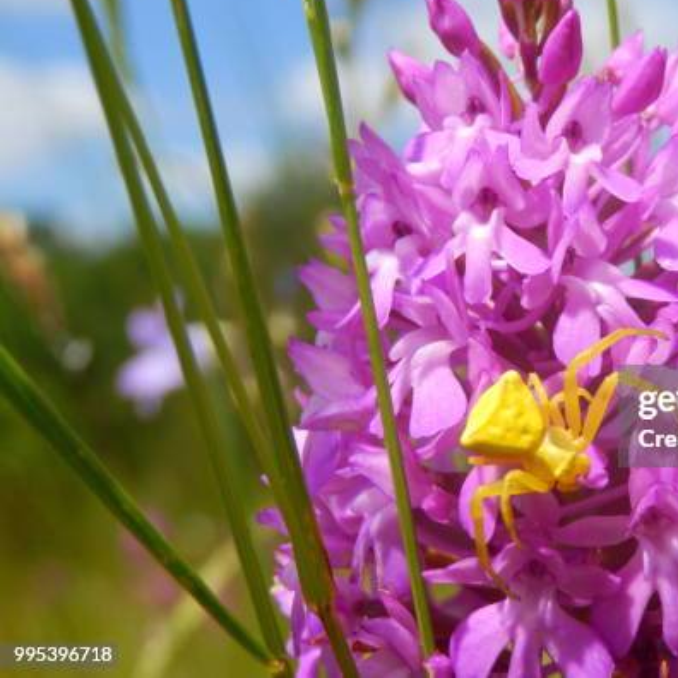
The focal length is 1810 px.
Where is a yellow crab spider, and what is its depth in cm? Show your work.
Pixel: (535, 435)
Edges: (473, 538), (620, 329)
Size in the image = sqrt((620 - 473)**2 + (538 - 329)**2) = 256 px
True size ~ 1.5 cm
Distance = focal length * true size / size in the image = 1810 * 1.5 / 256 = 10.6 cm
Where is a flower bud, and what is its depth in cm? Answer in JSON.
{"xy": [562, 52], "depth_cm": 11.9}
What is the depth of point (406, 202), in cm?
11.9
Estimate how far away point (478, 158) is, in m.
0.115
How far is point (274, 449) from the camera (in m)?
0.097
